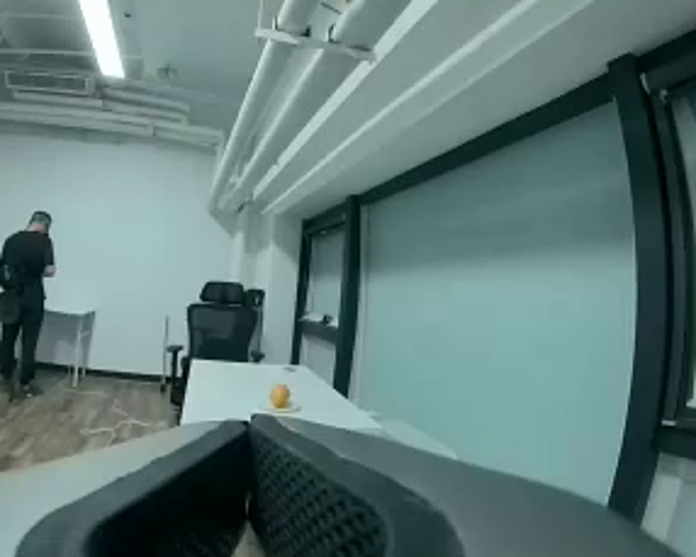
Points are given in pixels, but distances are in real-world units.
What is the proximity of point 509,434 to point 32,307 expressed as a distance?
3508mm

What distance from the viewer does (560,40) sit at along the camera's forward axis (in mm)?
784

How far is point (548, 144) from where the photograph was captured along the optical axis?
1.169 metres

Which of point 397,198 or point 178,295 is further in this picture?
point 178,295

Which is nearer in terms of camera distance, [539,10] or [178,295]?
[539,10]

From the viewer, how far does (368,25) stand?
3.382 ft

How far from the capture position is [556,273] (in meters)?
1.155

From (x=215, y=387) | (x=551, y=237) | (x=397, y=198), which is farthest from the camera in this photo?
(x=397, y=198)

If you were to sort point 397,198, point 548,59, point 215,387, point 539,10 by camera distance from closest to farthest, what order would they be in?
point 539,10 → point 548,59 → point 215,387 → point 397,198

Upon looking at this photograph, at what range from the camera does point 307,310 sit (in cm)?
311.7

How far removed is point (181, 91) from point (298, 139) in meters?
1.892

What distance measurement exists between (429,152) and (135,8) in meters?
2.646

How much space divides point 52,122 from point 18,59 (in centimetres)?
83.9

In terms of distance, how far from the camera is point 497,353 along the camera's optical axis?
4.440ft

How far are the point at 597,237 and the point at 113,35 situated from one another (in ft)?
9.480

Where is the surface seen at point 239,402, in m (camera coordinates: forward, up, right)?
(1.213, -0.437, -0.359)

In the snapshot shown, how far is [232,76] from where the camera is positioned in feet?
10.670

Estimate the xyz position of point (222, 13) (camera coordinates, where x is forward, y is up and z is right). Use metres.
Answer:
(2.381, 2.136, -0.916)

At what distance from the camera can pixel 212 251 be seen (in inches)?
152.29

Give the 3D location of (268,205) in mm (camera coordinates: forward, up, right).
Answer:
(3392, 695, -739)

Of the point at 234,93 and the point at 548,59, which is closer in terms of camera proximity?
the point at 548,59

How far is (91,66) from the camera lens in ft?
9.165

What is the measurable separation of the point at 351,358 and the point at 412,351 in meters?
0.588
